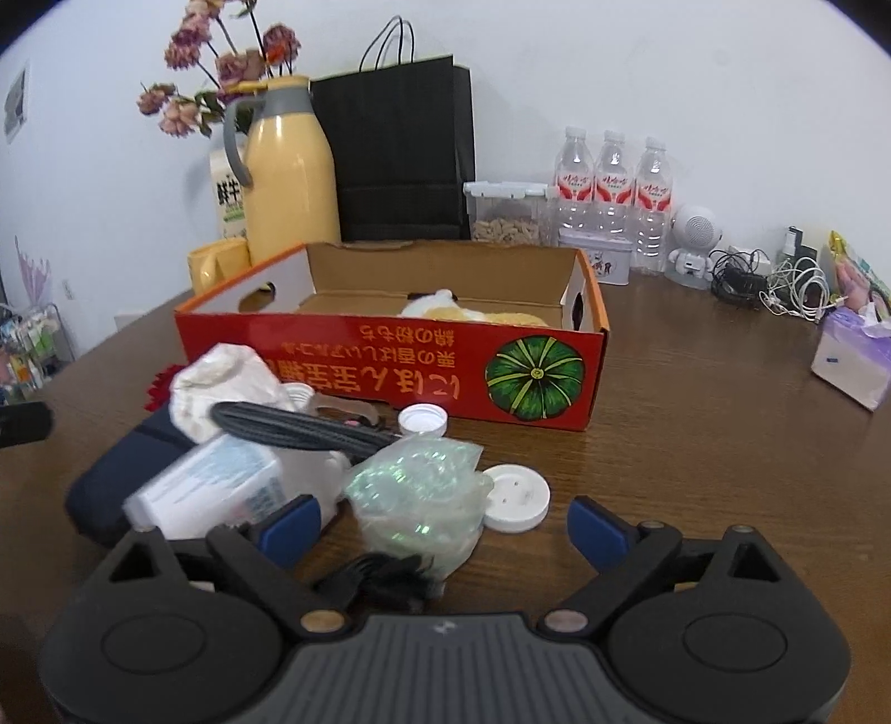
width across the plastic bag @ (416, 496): 2 inches
